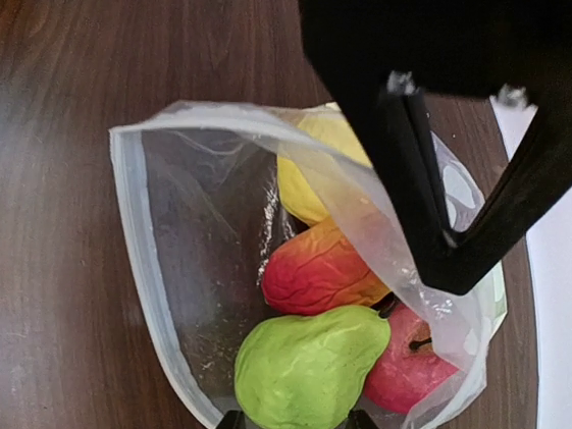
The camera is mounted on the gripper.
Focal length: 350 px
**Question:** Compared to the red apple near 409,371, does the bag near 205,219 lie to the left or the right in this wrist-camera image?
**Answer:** left

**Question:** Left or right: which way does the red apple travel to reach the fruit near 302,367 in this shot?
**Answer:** left

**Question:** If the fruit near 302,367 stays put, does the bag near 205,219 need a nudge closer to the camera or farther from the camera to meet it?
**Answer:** closer

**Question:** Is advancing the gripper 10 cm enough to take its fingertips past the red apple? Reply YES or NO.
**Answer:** YES

